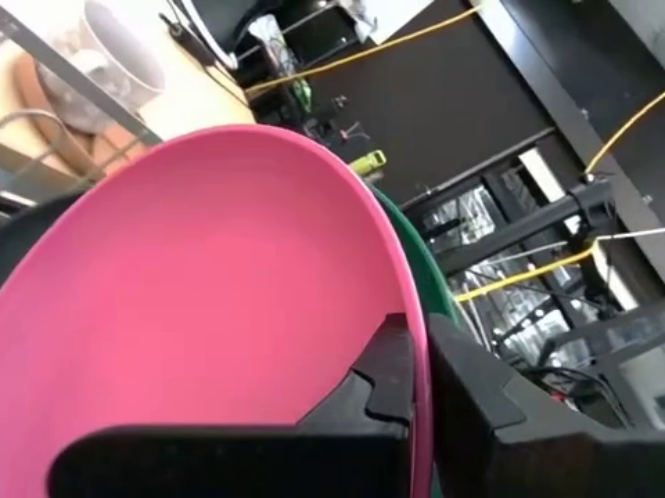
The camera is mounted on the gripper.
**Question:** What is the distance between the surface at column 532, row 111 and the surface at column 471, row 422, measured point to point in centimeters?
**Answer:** 377.5

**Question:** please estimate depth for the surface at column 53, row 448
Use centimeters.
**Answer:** 16.2

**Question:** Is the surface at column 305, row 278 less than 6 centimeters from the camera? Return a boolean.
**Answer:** false

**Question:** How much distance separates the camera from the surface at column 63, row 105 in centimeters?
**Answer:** 45.6

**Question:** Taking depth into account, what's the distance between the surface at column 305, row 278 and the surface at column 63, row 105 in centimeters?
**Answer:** 42.6

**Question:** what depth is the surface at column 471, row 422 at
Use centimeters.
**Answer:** 6.2

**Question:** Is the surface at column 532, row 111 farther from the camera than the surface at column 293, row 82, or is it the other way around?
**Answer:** surface at column 532, row 111

